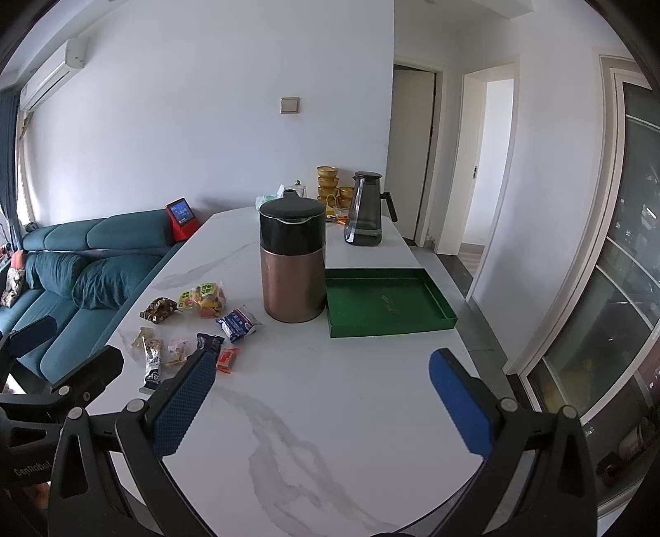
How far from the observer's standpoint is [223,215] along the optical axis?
1093 millimetres

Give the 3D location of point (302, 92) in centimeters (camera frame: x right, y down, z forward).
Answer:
(-9.4, -85.2, 95.7)

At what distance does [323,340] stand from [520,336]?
1.414m

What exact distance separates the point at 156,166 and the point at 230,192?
1.682 ft

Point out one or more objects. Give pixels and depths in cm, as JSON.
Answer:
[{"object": "brushed copper metal canister", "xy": [291, 285], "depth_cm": 50.1}]

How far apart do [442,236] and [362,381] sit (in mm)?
2454

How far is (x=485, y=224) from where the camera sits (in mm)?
2504

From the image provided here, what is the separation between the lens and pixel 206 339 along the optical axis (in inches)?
17.89

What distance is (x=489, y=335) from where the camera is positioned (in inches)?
60.30

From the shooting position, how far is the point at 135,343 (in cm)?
42.6

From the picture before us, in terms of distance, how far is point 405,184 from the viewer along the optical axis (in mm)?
2464

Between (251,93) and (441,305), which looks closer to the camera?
(441,305)

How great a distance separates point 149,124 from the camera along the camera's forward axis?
3.220 ft

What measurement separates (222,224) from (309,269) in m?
0.681

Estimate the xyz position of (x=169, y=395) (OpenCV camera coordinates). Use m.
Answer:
(-0.054, 0.042, 0.070)

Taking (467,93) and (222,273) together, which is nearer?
(222,273)

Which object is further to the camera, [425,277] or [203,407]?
[425,277]

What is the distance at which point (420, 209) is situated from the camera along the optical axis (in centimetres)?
260.8
